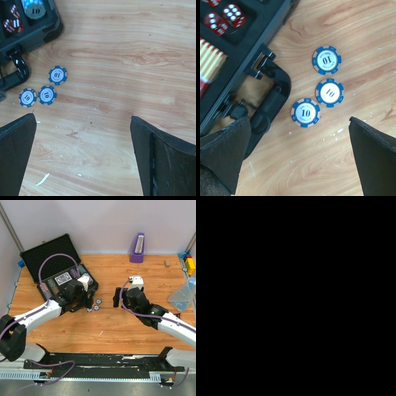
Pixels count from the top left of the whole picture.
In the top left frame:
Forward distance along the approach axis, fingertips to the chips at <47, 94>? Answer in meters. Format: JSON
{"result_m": 0.142}
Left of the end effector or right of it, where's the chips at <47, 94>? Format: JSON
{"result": "left"}
